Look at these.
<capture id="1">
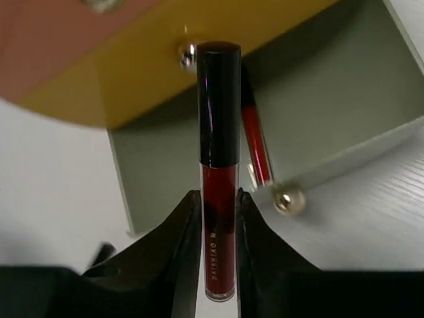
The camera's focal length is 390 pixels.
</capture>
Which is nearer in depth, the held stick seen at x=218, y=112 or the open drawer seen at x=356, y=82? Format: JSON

{"estimate": "held stick"}

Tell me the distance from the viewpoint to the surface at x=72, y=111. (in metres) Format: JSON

{"estimate_m": 0.26}

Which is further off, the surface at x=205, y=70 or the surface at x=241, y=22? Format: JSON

{"estimate": "surface at x=241, y=22"}

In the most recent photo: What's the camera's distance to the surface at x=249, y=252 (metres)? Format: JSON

{"estimate_m": 0.09}

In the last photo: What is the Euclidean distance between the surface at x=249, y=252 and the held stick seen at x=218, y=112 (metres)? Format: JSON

{"estimate_m": 0.05}

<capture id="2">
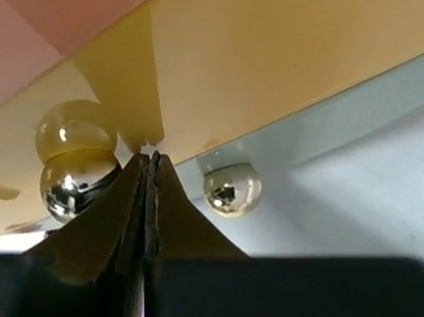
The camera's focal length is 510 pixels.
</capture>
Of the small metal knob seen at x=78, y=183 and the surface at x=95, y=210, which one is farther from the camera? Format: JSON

{"estimate": "small metal knob seen at x=78, y=183"}

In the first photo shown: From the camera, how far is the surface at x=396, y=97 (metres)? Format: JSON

{"estimate_m": 0.23}

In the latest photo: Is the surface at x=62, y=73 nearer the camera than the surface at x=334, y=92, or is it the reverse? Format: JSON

{"estimate": "surface at x=62, y=73"}

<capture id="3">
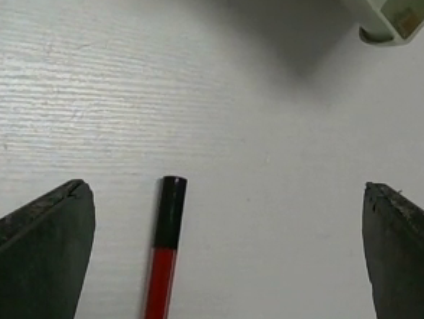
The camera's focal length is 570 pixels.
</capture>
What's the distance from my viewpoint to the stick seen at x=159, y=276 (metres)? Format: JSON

{"estimate_m": 0.30}

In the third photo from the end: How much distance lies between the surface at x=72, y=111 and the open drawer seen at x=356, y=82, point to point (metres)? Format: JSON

{"estimate_m": 0.19}

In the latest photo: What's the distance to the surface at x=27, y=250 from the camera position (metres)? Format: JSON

{"estimate_m": 0.11}

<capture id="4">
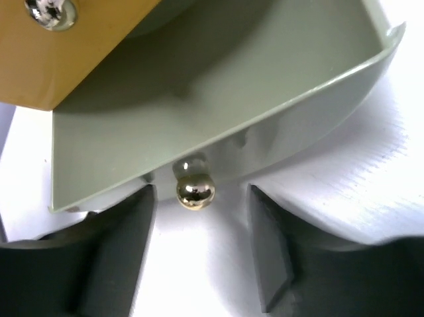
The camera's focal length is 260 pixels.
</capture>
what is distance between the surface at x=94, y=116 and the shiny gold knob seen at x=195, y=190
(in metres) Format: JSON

{"estimate_m": 0.13}

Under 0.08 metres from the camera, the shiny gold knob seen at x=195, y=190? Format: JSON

{"estimate": false}

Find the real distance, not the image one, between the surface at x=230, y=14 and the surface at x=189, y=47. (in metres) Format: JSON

{"estimate_m": 0.04}

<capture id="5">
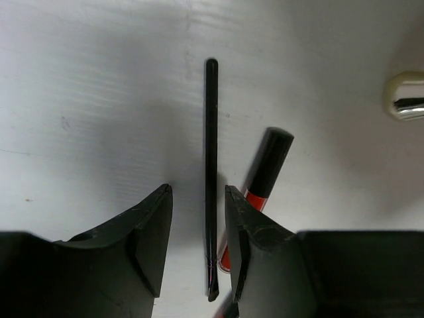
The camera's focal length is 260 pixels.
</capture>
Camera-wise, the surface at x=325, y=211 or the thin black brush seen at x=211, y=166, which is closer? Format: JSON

{"estimate": "thin black brush seen at x=211, y=166"}

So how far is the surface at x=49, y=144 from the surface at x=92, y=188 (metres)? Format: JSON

{"estimate_m": 0.03}

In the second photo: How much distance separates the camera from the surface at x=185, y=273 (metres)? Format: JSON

{"estimate_m": 0.03}

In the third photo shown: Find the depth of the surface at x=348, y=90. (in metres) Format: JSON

{"estimate_m": 0.37}

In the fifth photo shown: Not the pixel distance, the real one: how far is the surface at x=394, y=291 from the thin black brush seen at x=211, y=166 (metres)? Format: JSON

{"estimate_m": 0.12}

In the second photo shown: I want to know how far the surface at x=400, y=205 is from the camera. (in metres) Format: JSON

{"estimate_m": 0.22}

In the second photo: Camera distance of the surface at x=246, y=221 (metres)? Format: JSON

{"estimate_m": 0.26}

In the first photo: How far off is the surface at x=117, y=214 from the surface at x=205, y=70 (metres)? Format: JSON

{"estimate_m": 0.32}

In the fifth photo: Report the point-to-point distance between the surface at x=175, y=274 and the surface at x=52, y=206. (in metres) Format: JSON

{"estimate_m": 0.09}

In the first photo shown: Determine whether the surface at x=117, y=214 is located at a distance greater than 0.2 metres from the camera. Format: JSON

{"estimate": true}

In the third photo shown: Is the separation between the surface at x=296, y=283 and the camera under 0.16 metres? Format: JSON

{"estimate": false}

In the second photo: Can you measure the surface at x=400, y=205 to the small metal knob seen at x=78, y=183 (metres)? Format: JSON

{"estimate_m": 0.15}

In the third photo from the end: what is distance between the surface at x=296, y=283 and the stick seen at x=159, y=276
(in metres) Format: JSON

{"estimate_m": 0.09}

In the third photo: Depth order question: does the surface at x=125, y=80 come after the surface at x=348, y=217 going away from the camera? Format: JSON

{"estimate": false}

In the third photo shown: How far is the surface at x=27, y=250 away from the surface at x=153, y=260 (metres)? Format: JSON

{"estimate_m": 0.20}

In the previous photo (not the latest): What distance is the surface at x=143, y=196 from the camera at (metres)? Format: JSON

{"estimate_m": 0.12}

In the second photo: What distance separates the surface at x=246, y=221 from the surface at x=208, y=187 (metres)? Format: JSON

{"estimate_m": 0.08}

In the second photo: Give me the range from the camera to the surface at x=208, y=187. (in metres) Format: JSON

{"estimate_m": 0.19}

